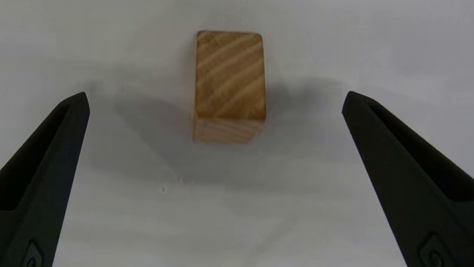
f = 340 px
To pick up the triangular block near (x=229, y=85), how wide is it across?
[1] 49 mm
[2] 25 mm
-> 2
